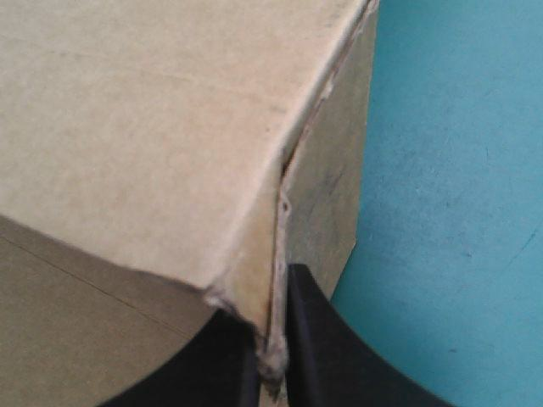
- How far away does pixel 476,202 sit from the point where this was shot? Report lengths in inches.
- 10.1 inches from the camera.
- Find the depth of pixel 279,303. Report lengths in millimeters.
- Around 95 millimeters.
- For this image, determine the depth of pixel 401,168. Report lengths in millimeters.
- Close to 274 millimeters.
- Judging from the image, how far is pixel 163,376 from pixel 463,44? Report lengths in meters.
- Around 0.294 meters.
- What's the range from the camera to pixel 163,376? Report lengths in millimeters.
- The depth is 66 millimeters.
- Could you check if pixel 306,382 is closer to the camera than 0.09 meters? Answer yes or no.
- Yes
